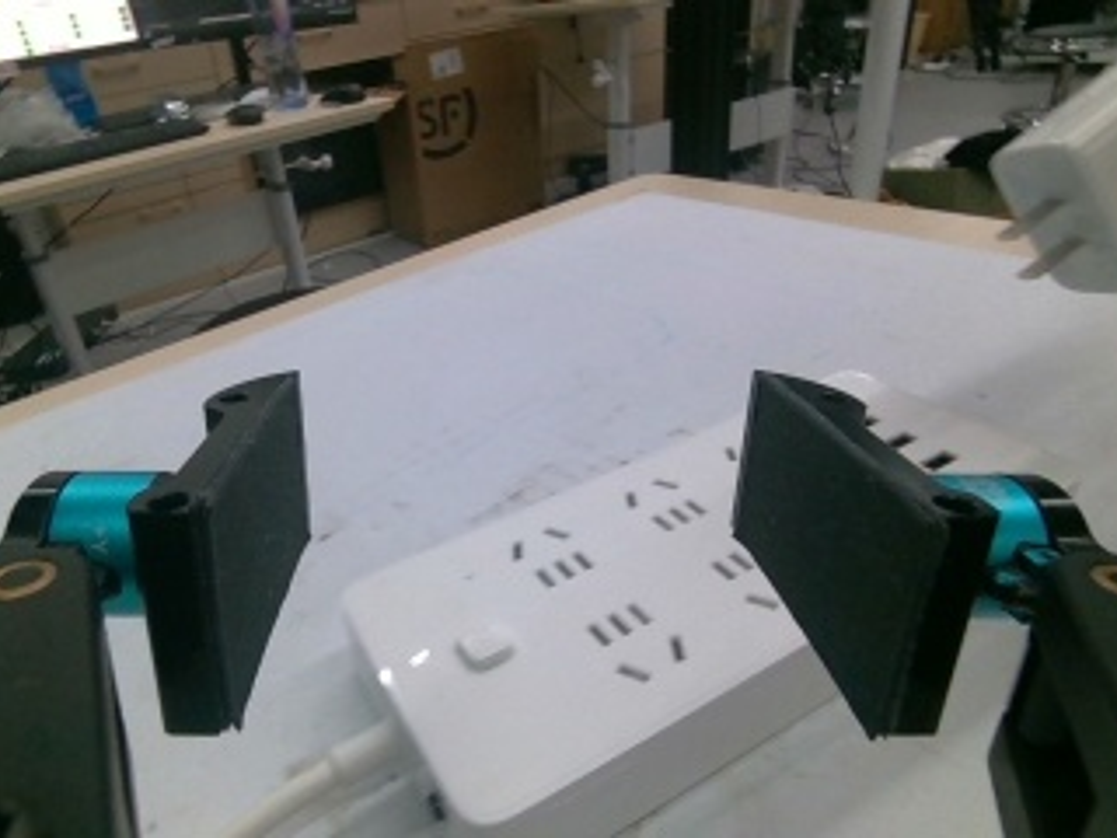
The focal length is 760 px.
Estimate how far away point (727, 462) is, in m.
0.251
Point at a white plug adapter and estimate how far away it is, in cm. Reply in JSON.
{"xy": [1080, 172], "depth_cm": 18.4}
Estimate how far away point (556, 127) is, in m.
2.869
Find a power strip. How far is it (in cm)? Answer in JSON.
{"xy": [584, 644], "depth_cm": 19.3}
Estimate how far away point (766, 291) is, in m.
0.436
